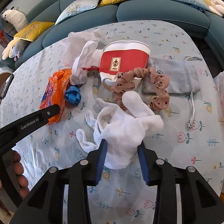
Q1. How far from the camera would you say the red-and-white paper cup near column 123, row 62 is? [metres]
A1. about 0.153m

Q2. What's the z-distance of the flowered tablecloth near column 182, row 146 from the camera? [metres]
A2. about 0.116m

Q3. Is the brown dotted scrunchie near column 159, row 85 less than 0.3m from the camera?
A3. yes

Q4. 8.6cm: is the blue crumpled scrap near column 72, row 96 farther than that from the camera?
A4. yes

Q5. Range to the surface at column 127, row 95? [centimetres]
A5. about 11.1cm

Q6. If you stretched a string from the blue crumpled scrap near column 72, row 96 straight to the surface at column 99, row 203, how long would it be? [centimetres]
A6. about 17.9cm

